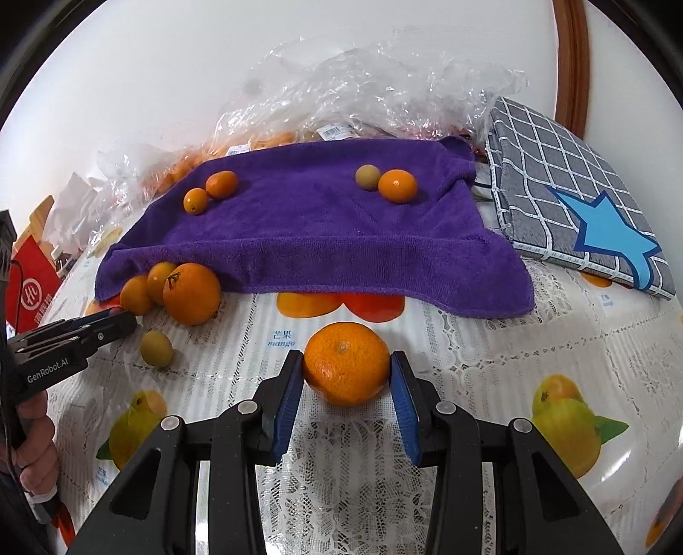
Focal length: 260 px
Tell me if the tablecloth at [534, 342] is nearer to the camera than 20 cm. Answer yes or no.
yes
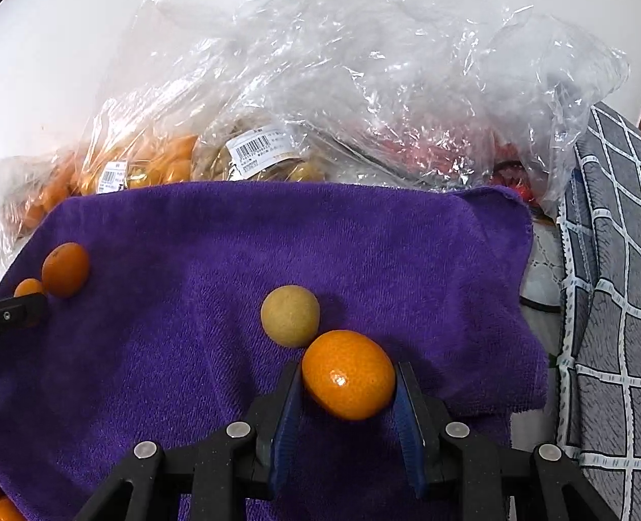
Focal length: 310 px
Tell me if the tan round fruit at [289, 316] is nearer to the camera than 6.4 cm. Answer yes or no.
no
